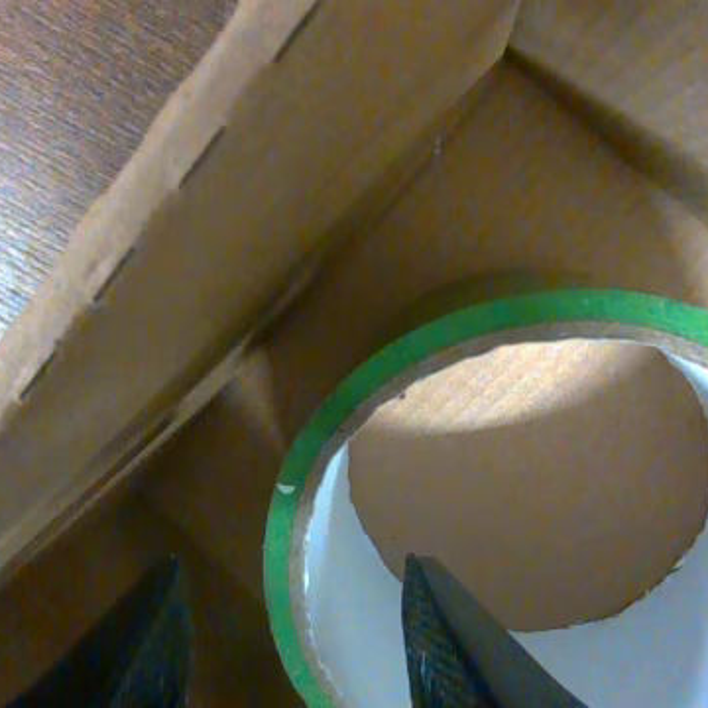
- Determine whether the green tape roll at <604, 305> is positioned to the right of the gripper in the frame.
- yes
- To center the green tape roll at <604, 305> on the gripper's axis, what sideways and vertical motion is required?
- right 40 mm, up 42 mm
